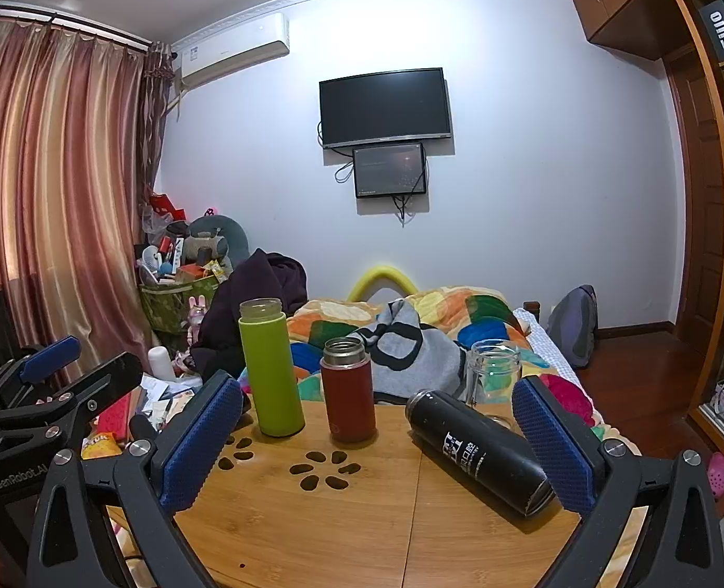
Find the black flask and give the pixel.
[478, 451]
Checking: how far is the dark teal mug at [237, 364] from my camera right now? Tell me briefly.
I don't see a dark teal mug.
